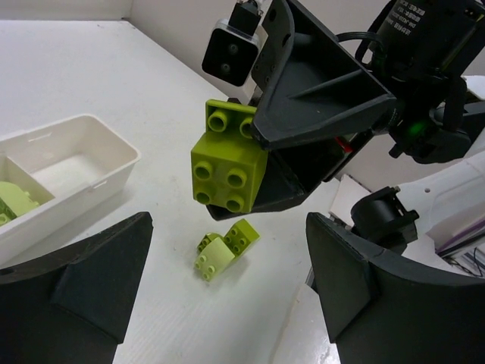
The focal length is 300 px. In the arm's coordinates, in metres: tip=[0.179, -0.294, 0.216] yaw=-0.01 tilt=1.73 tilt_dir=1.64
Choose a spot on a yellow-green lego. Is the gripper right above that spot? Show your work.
Yellow-green lego: pixel (216, 257)
Spot straight below the gripper: (232, 218)
Error right in the image ~ 0.055 m (as if seen from straight overhead; perspective puts the point's pixel left of the landing spot)
Error up in the image ~ 0.109 m (as if seen from straight overhead; perspective puts the point's pixel below the landing spot)
Image right, in the arm's axes = (cos(yaw), sin(yaw)) = (cos(-0.01), sin(-0.01)) = (1.000, -0.010)
Image up, in the arm's axes = (-sin(yaw), cos(yaw)) = (0.010, 1.000)
Move = error right * image right + error up * image up = 0.055 * (1.000, -0.010) + 0.109 * (0.010, 1.000) = (0.056, 0.108) m
New position = tip + move = (0.179, -0.294) + (0.056, 0.108) = (0.235, -0.186) m
Length of the move = sqrt(0.056**2 + 0.108**2) = 0.122 m
Lined up (within 0.02 m)? 0.122 >= 0.02, so no
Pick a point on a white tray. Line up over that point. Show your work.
White tray: pixel (73, 162)
Spot straight below the gripper: (232, 218)
Error right in the image ~ -0.147 m
Error up in the image ~ 0.212 m
Image right, in the arm's axes = (cos(yaw), sin(yaw)) = (cos(-0.01), sin(-0.01)) = (1.000, -0.010)
Image up, in the arm's axes = (-sin(yaw), cos(yaw)) = (0.010, 1.000)
Move = error right * image right + error up * image up = -0.147 * (1.000, -0.010) + 0.212 * (0.010, 1.000) = (-0.145, 0.213) m
New position = tip + move = (0.179, -0.294) + (-0.145, 0.213) = (0.034, -0.081) m
Length of the move = sqrt((-0.145)**2 + 0.213**2) = 0.258 m
Already lined up (within 0.02 m)? 0.258 >= 0.02, so no
